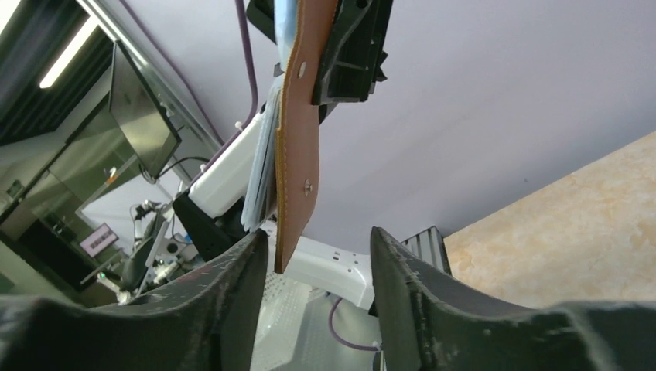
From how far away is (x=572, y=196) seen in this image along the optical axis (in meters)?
0.57

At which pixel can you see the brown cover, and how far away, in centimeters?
(298, 155), 14.5 centimeters

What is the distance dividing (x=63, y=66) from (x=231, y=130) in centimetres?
354.7

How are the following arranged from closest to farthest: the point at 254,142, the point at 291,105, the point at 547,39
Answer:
the point at 291,105, the point at 254,142, the point at 547,39

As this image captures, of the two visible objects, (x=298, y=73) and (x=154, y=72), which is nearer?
(x=298, y=73)

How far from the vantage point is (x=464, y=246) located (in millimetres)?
652

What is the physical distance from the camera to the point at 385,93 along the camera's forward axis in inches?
26.37

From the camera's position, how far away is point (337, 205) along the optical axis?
80.2 centimetres

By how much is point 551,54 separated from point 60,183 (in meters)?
5.09

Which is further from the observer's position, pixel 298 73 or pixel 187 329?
pixel 298 73

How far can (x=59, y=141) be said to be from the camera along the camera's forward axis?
4.03 metres

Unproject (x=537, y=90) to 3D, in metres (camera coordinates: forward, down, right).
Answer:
(0.614, -0.181, 0.387)

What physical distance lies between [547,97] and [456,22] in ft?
0.72

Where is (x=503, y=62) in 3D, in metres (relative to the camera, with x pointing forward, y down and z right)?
(0.606, -0.228, 0.320)

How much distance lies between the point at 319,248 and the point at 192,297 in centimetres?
40.9

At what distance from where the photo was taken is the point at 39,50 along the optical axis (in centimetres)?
287.3

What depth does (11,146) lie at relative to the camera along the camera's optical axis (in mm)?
3935

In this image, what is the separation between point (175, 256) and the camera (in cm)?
73.2
